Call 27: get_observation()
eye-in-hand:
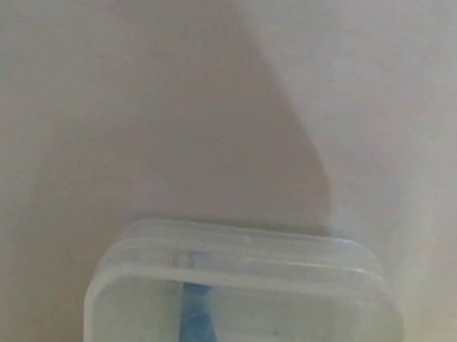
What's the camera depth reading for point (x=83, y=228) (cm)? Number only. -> 8.6
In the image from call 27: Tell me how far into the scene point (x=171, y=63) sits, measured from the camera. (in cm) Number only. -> 7.9
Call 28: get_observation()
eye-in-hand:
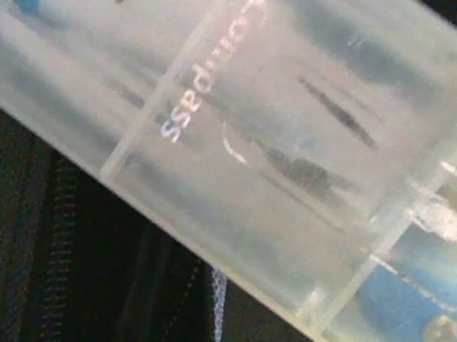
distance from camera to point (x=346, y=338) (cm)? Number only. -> 7.6
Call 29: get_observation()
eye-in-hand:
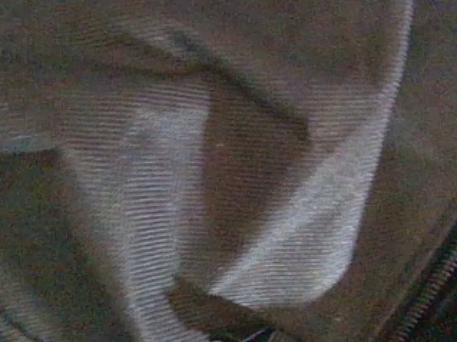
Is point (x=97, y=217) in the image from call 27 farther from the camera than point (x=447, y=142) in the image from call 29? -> no
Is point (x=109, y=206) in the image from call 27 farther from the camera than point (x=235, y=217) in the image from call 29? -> no
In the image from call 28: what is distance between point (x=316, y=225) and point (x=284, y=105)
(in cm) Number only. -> 1.6
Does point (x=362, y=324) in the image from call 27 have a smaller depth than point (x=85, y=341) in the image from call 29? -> yes
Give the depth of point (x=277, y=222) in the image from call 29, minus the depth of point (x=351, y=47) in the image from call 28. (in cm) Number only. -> 7.6
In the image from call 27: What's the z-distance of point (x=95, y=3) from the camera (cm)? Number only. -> 7.7
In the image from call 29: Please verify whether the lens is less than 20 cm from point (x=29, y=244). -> yes
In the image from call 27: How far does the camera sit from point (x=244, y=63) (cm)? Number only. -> 8.0
